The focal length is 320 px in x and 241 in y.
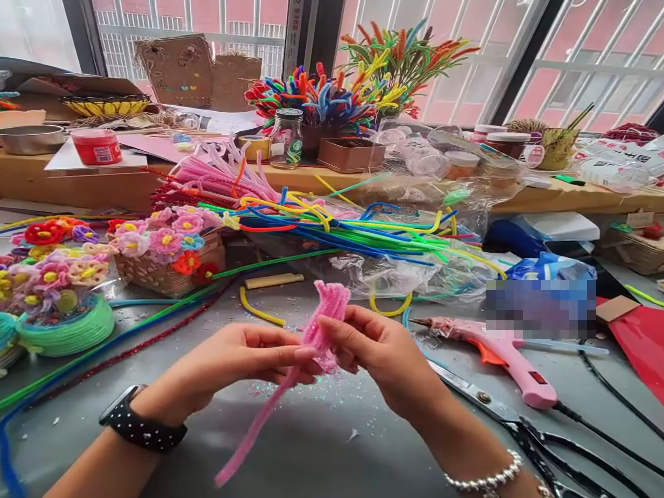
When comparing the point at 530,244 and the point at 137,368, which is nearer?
the point at 137,368

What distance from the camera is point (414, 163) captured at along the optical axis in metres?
0.558

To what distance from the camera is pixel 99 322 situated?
0.308 meters

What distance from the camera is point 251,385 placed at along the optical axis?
1.055ft

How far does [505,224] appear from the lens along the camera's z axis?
66.7cm

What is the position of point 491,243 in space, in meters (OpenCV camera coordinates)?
(0.311, -0.022, 0.674)

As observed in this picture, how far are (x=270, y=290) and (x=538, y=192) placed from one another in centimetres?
53.7

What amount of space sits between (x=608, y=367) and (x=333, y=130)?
612 millimetres

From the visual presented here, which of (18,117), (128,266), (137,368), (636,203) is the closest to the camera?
(137,368)

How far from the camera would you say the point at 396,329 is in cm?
27.7

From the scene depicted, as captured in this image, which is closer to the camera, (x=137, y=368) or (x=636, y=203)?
(x=137, y=368)

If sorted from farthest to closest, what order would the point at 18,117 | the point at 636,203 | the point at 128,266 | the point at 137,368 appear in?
the point at 636,203 → the point at 18,117 → the point at 128,266 → the point at 137,368

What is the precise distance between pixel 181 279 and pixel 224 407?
0.584 ft

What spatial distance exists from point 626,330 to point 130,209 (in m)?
0.824

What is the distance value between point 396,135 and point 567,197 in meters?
0.360

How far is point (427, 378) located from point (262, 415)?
0.124m

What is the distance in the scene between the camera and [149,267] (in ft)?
1.194

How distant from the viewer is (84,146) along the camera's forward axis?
39.2 centimetres

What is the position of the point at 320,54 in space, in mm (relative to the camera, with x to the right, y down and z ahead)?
(-30, -782, 849)

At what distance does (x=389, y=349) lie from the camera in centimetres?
25.9

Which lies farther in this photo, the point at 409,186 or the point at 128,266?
the point at 409,186

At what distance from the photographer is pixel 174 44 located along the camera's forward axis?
2.620ft

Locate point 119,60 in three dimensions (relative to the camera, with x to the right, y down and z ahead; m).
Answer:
(-0.668, -0.787, 0.820)
